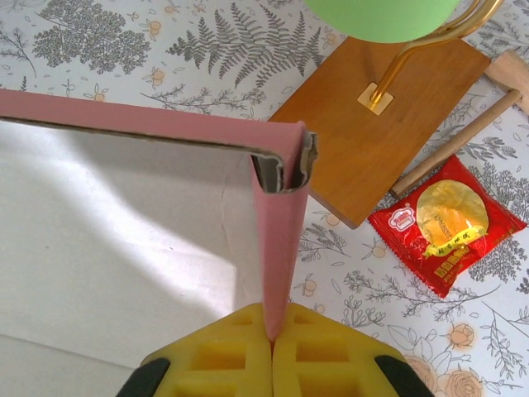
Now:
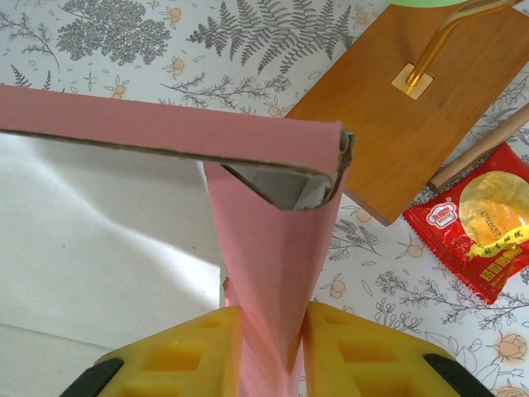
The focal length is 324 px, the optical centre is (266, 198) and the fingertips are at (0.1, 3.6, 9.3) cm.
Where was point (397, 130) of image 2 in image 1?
[362, 142]
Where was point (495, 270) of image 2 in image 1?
[447, 267]
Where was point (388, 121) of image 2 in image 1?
[355, 134]
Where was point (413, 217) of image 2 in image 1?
[377, 221]
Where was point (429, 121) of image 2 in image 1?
[390, 134]
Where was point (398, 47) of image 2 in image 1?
[363, 67]
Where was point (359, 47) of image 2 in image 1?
[328, 66]
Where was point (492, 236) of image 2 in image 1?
[444, 238]
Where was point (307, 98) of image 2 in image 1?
[281, 111]
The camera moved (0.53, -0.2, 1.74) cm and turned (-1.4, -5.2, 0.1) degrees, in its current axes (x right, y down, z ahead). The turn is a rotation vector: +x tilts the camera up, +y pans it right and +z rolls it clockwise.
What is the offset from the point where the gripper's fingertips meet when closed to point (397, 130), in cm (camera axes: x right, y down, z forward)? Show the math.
Same point in image 1: (362, 142)
Lens distortion: small
Corrected for the turn = (362, 142) rotated by (1.4, 5.2, -0.1) degrees = (395, 132)
Disparity in x = 395 − 397 = -2 px, too small to triangulate
Depth ≈ 25.6 cm
Right of the camera = (x − centre x) × depth ÷ focal length = (397 − 266) × 25.6 ÷ 324 = 10.4 cm
Down from the camera = (y − centre y) × depth ÷ focal length = (130 − 198) × 25.6 ÷ 324 = -5.4 cm
From the fingertips = (right, down, depth) − fingertips = (10.4, -5.4, 25.6) − (0.1, 3.6, 9.3) = (10.3, -9.0, 16.3) cm
If I closed now, would that point be between the fingertips? no
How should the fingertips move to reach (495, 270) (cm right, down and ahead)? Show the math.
Same point in image 1: (447, 267)
Lens distortion: small
Corrected for the turn = (447, 267) rotated by (1.4, 5.2, -0.1) degrees = (487, 262)
Disparity in x = 487 − 495 = -8 px, too small to triangulate
Depth ≈ 23.3 cm
Right of the camera ≈ 16.7 cm
Down from the camera ≈ 5.2 cm
From the fingertips = (right, down, depth) − fingertips = (16.7, 5.2, 23.3) − (0.1, 3.6, 9.3) = (16.6, 1.6, 14.0) cm
If I closed now, would that point be between the fingertips? no
